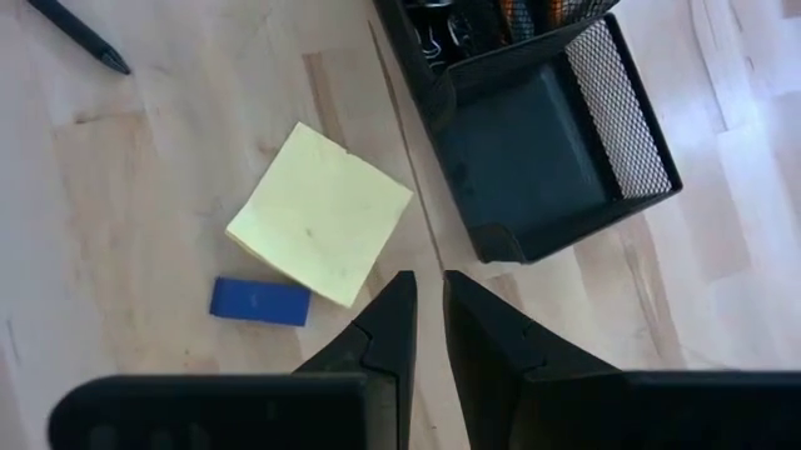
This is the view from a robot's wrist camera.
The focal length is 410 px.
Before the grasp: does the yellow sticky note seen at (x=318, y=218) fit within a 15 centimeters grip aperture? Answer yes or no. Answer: yes
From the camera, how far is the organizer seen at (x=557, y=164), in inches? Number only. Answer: 10.1
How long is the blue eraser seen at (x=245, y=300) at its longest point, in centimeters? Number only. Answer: 4.9
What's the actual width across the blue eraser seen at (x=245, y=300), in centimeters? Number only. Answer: 1.9
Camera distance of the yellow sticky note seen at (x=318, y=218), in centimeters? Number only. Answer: 22.4
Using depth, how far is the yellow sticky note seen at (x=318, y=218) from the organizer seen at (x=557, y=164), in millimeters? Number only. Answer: 152
